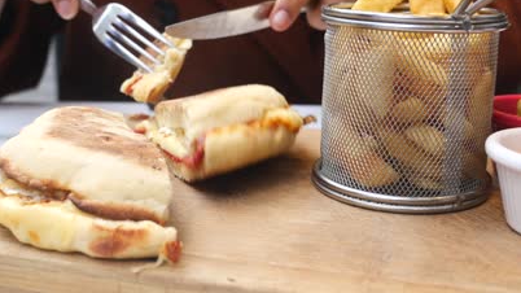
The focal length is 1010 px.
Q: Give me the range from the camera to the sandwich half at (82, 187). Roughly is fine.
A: around 19 in
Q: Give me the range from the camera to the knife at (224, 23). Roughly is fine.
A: around 25 in
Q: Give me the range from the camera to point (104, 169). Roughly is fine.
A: around 19 in
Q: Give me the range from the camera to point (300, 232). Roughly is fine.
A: around 19 in
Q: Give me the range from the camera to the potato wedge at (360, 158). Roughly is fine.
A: around 21 in
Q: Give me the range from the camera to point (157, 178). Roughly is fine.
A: around 19 in
